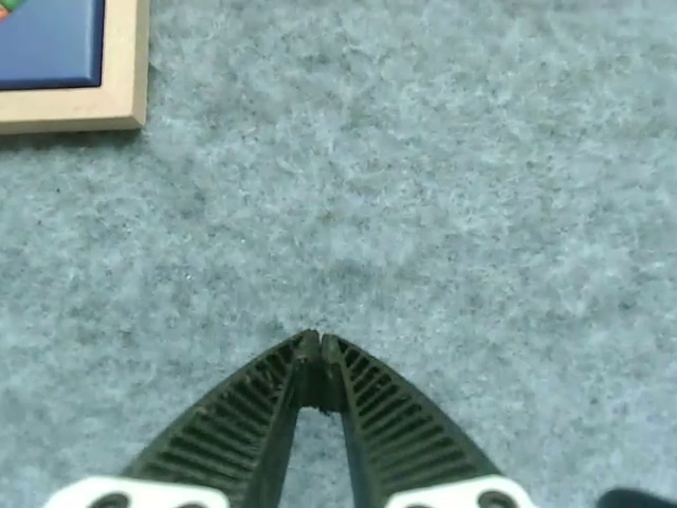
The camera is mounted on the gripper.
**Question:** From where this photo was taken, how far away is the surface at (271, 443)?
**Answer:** The surface at (271, 443) sits about 8.9 centimeters away.

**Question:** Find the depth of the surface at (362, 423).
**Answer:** Looks like 9.3 centimeters.

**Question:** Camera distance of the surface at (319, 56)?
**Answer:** Depth: 14.7 centimeters.

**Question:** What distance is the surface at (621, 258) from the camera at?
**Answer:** 13.7 centimeters, roughly.

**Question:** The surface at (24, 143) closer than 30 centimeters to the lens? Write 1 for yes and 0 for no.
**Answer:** 1

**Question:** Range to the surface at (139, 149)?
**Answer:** The surface at (139, 149) sits about 14.4 centimeters away.

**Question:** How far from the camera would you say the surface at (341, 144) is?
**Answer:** Close to 14.3 centimeters.

